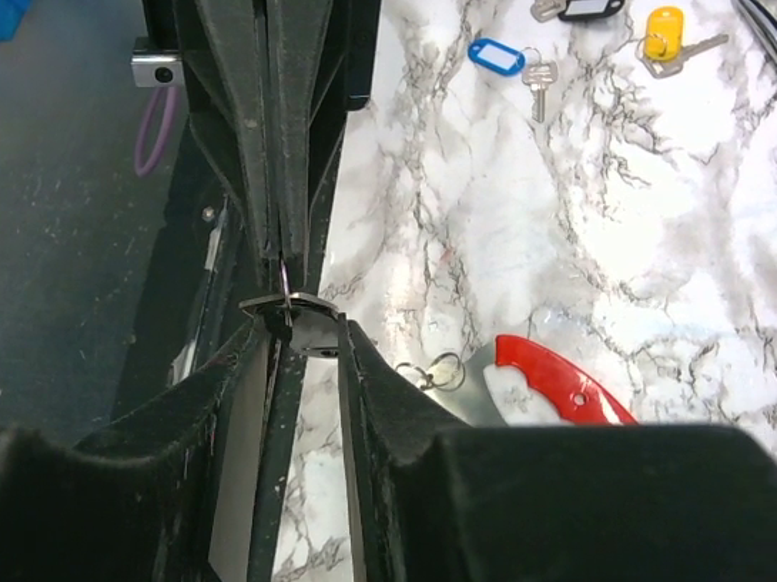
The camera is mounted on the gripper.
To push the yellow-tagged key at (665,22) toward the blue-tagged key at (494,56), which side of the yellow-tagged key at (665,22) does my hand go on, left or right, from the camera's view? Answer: right
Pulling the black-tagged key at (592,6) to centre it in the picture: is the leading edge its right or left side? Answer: left
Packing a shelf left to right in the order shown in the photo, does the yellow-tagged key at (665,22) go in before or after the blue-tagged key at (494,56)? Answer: after
